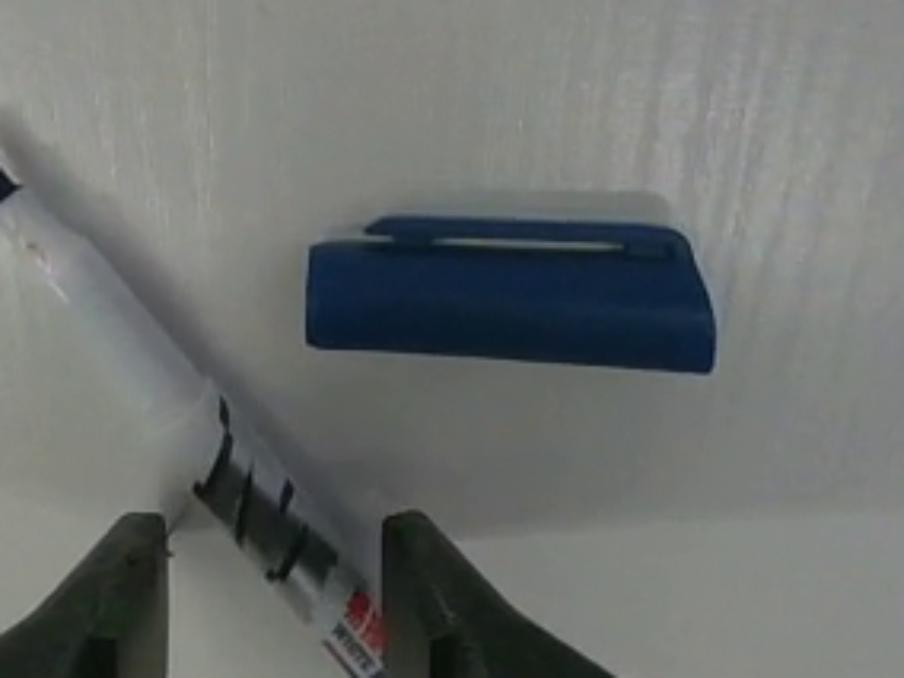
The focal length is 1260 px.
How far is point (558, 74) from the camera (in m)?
0.118
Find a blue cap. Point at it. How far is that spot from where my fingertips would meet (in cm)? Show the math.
Where the fingertips would meet: at (272, 538), depth ≈ 15.0 cm
Blue cap: at (520, 291), depth ≈ 12.2 cm
Forward = object depth - fingertip depth = 12.2 - 15.0 = -2.8 cm
Right of the fingertips ≈ 2.4 cm
Down from the fingertips ≈ -2.7 cm
Total distance = √(forward² + right² + down²) = √((-2.8)² + 2.4² + (-2.7)²) = 4.6 cm
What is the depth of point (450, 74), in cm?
11.9
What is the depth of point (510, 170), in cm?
12.4
